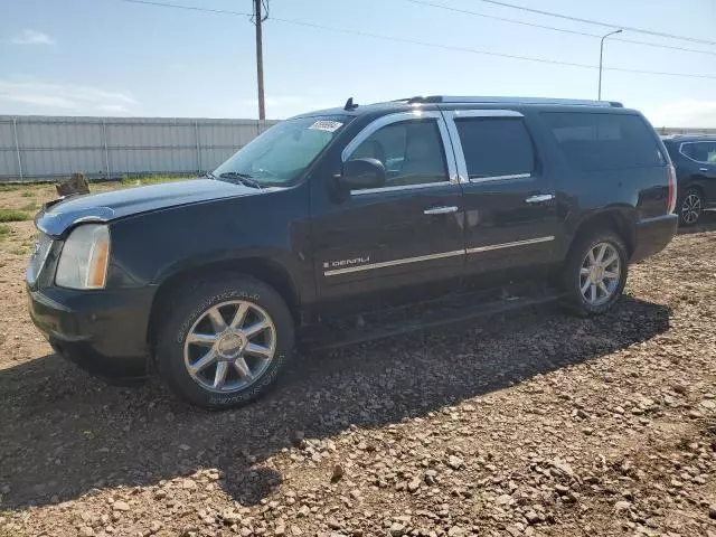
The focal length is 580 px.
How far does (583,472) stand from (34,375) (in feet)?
12.1

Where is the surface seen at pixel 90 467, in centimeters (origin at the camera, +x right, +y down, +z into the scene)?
(-142, 105, 309)

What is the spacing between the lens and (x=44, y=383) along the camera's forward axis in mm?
4059

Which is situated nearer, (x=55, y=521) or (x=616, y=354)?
(x=55, y=521)

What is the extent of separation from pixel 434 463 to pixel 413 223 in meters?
1.78

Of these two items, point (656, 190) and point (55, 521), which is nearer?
point (55, 521)

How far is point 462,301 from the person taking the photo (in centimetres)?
498

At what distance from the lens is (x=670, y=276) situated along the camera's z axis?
22.7ft

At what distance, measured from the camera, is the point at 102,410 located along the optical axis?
3709mm

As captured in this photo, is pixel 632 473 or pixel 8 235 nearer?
pixel 632 473

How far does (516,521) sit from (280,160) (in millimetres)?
2869

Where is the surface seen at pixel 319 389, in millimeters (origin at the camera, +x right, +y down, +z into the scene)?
(-262, 825, 3971)

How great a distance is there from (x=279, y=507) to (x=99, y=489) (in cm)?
93

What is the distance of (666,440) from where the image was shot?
326 cm

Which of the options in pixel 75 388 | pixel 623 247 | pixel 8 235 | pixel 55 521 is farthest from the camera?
pixel 8 235

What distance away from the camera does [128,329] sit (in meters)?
3.35

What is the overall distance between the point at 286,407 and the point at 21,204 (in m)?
14.6

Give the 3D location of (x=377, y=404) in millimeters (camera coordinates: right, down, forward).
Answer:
(126, 874, 3756)

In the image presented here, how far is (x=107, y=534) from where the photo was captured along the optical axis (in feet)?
8.39

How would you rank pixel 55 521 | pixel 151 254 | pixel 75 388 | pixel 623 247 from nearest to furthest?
1. pixel 55 521
2. pixel 151 254
3. pixel 75 388
4. pixel 623 247

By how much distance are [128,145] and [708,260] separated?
78.8 ft

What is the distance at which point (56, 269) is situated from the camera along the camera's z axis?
11.4 ft

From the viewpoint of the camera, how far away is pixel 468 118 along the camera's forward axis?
4629 millimetres
